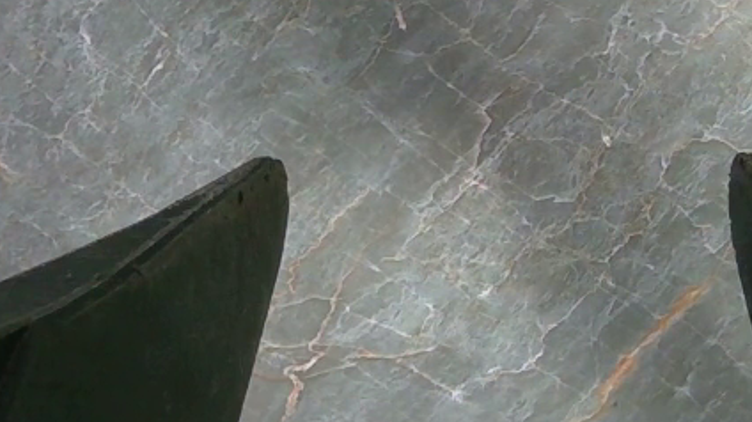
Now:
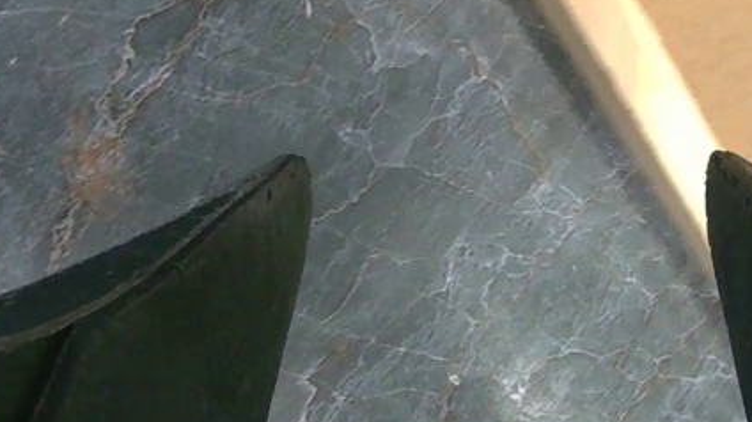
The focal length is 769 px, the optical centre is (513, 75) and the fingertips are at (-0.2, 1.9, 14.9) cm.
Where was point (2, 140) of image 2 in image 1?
out of view
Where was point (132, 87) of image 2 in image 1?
out of view
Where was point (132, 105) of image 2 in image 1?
out of view
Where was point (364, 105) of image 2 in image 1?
out of view
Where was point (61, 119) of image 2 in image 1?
out of view
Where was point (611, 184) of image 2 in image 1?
out of view
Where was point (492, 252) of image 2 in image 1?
[651, 26]
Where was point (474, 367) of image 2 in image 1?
[624, 133]
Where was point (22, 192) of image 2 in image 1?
out of view
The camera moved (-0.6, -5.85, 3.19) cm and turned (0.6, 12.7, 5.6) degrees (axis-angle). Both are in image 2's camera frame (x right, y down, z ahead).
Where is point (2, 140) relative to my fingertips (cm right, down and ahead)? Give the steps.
In image 1: out of view, so can't triangulate
Depth by eye ≈ 14.9 cm
Right of the camera = (x − centre x) × depth ÷ focal length = (2 − 513) × 14.9 ÷ 769 = -9.9 cm
Down from the camera = (y − centre y) × depth ÷ focal length = (140 − 75) × 14.9 ÷ 769 = 1.3 cm
From the fingertips = (right, down, depth) − fingertips = (-9.9, 1.3, 14.9) − (-0.2, 1.9, 14.9) = (-9.7, -0.6, 0.0) cm
Between the fingers? no
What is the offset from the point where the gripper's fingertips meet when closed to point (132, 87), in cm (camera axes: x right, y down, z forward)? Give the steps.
In image 1: out of view, so can't triangulate
Depth by eye ≈ 15.5 cm
Right of the camera = (x − centre x) × depth ÷ focal length = (132 − 513) × 15.5 ÷ 769 = -7.7 cm
Down from the camera = (y − centre y) × depth ÷ focal length = (87 − 75) × 15.5 ÷ 769 = 0.2 cm
From the fingertips = (right, down, depth) − fingertips = (-7.7, 0.2, 15.5) − (-0.2, 1.9, 14.9) = (-7.5, -1.7, 0.6) cm
Between the fingers? no
